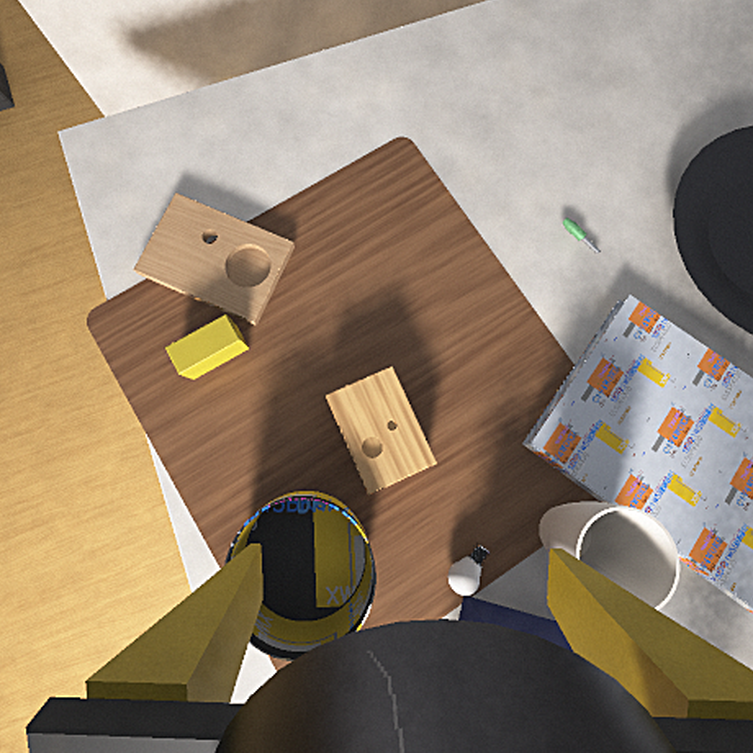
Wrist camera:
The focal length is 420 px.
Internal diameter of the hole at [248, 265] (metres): 0.037
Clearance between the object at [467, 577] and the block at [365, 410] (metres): 0.066
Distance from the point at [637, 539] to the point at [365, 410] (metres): 0.195
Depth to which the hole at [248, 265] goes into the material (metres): 0.007
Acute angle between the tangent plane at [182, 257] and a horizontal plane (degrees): 0
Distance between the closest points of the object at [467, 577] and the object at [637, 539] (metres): 0.038
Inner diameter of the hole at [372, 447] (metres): 0.014
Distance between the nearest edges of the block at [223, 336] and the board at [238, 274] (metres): 0.006
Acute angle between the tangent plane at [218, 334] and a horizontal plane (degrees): 0
